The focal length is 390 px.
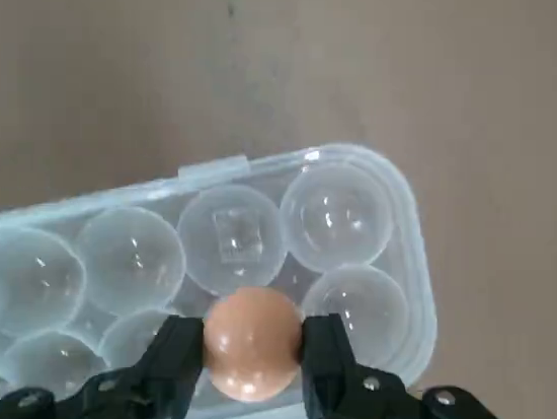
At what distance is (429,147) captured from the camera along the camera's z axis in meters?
0.201

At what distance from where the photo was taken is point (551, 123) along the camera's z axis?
7.89 inches

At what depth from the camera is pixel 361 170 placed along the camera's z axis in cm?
17.1

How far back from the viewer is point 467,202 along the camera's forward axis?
0.202 m

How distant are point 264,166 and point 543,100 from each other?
0.151 meters

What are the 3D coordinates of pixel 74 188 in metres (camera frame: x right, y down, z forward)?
(-0.106, -0.011, 0.203)

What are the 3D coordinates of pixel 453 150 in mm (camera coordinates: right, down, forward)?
(90, -30, 201)

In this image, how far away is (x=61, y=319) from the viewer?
18.2cm

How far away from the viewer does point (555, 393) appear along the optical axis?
0.206m

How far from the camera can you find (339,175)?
0.579ft

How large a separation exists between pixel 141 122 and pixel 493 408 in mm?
239

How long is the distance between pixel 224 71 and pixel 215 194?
0.068 m

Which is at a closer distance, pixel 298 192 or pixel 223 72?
pixel 298 192

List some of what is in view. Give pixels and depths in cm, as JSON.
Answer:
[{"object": "egg", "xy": [251, 353], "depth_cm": 12.1}]

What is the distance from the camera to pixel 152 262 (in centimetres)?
18.6

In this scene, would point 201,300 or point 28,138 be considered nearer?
point 201,300

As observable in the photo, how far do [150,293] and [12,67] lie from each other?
5.40 inches
